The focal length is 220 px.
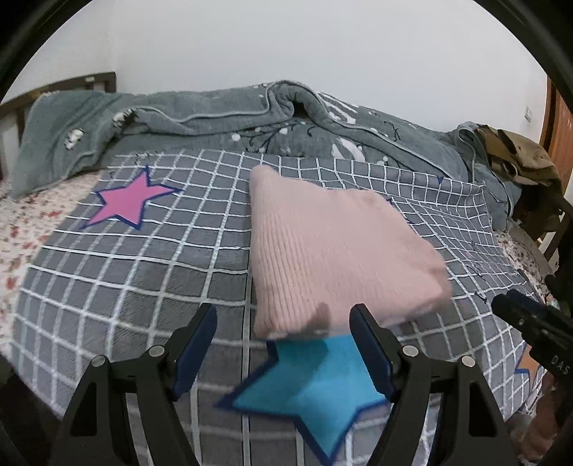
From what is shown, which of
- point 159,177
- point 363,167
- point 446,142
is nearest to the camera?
point 159,177

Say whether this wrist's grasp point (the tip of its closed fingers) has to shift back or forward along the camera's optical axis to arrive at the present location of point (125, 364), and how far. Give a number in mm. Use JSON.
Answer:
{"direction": "back", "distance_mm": 70}

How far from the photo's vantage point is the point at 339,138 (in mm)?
477

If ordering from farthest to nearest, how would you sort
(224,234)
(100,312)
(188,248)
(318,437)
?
(224,234)
(188,248)
(100,312)
(318,437)

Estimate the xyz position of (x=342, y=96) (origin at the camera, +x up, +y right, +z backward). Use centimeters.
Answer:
(60.7, 23.4, -69.7)

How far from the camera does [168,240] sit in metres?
0.24

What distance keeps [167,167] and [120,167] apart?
117 mm

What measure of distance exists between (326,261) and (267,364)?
0.09m

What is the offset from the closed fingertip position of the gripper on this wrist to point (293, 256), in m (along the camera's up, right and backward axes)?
(0.029, 0.008, -0.041)

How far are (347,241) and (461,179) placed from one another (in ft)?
1.97

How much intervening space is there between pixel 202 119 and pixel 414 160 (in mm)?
547

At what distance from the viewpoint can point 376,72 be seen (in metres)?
0.61

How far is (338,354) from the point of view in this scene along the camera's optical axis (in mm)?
168

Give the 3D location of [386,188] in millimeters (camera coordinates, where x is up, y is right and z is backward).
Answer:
(147, 251, -478)

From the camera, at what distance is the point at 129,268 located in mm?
197

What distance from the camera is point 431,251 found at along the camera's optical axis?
0.19 m

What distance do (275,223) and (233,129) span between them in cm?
36.8

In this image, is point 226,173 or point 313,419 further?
point 226,173

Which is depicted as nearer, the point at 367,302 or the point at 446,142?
the point at 367,302

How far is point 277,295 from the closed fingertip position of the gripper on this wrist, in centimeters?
2.1

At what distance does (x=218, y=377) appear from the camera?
0.14 m

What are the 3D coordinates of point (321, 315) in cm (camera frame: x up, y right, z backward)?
(-4.6, 2.6, -14.7)

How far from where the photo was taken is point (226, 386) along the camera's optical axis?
0.14 metres

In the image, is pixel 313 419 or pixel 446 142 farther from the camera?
pixel 446 142

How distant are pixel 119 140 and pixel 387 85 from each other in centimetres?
95.2

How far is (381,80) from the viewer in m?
0.63

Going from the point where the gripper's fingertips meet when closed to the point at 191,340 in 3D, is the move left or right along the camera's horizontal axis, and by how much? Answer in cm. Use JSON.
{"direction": "left", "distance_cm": 3.7}
